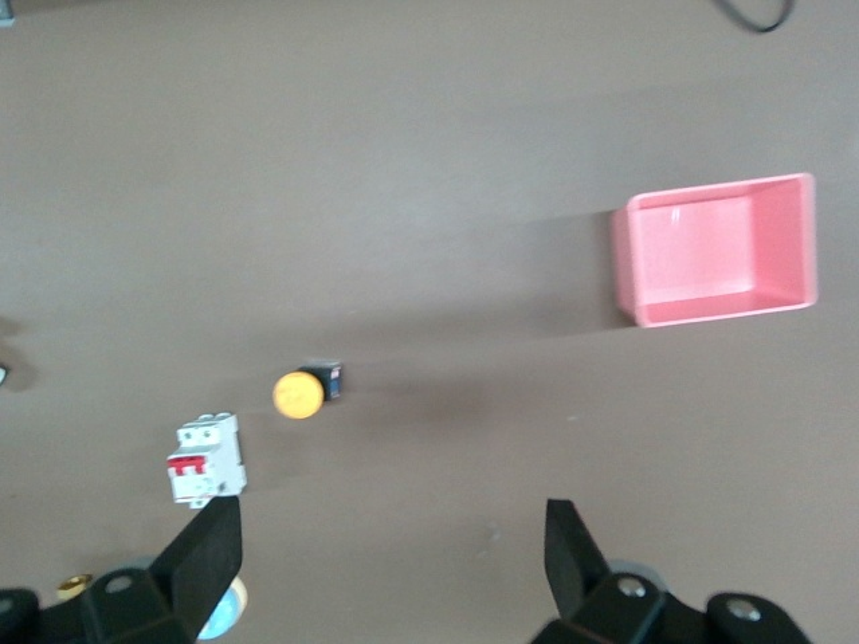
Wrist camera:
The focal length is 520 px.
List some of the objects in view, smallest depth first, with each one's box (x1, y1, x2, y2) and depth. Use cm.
yellow push button: [272, 372, 323, 420], 42.6 cm
white circuit breaker: [168, 412, 247, 508], 44.5 cm
pink plastic bin: [612, 174, 817, 326], 48.5 cm

